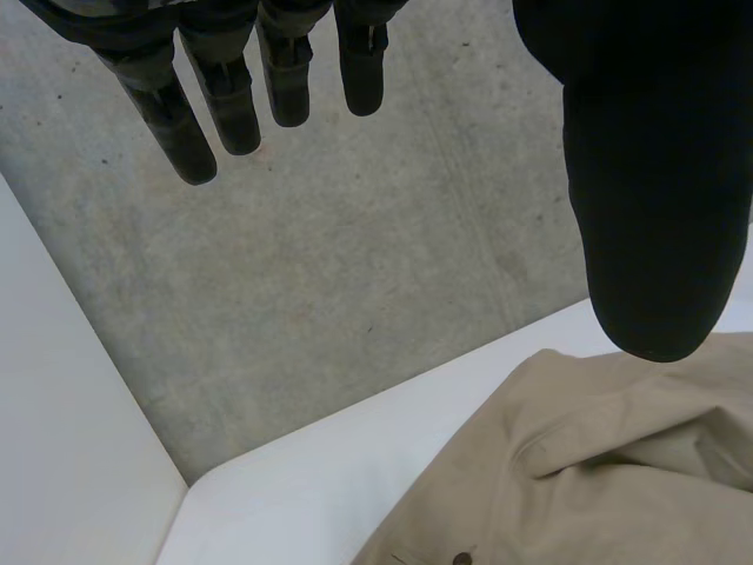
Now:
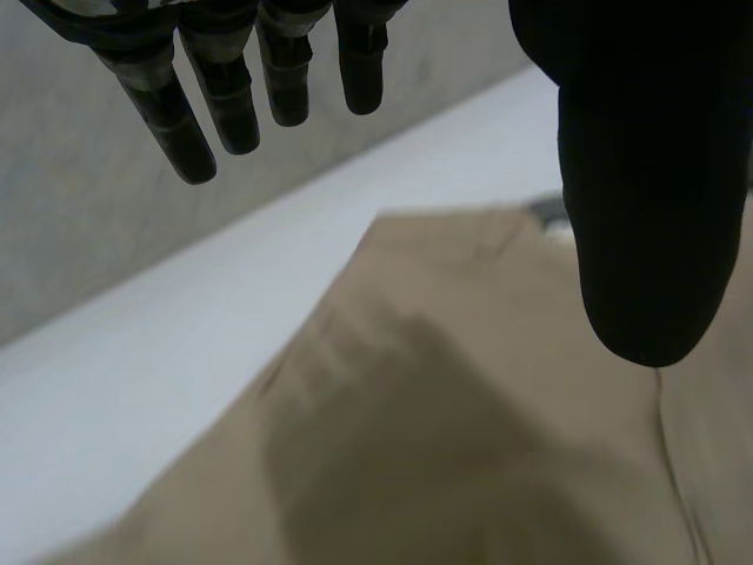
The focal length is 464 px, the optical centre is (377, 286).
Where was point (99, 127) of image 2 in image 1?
[331, 287]
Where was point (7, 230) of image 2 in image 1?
[248, 365]
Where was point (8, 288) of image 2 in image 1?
[239, 413]
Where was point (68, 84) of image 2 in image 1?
[315, 253]
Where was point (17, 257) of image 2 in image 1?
[250, 387]
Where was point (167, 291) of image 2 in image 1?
[372, 438]
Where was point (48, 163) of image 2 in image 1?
[288, 314]
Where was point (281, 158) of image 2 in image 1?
[476, 315]
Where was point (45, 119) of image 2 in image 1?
[293, 280]
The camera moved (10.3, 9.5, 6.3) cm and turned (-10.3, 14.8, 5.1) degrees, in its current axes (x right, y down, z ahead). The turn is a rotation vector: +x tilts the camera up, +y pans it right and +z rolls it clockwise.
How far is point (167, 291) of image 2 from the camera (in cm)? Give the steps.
Match in image 1: (372, 438)
Lens distortion: small
Without the rotation = (372, 438) rotated by (10.3, -14.8, -5.1) degrees = (262, 358)
Disparity in x = 262 − 167 = 95 px
Pixels from centre = 262 − 377 = -115 px
Depth = (focal length × move right − pixels from centre × move ahead) / disparity = (464 × 10.3 − (-115) × 6.3) / 95 = (4779.2 − (-724.5)) / 95 = 5503.7 / 95 = 57.9 cm
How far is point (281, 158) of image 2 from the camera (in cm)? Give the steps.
Match in image 1: (476, 315)
Lens distortion: small
Without the rotation = (476, 315) rotated by (10.3, -14.8, -5.1) degrees = (353, 228)
Disparity in x = 353 − 281 = 72 px
Pixels from centre = 353 − 377 = -24 px
Depth = (focal length × move right − pixels from centre × move ahead) / disparity = (464 × 10.3 − (-24) × 6.3) / 72 = (4779.2 − (-151.2)) / 72 = 4930.4 / 72 = 68.5 cm
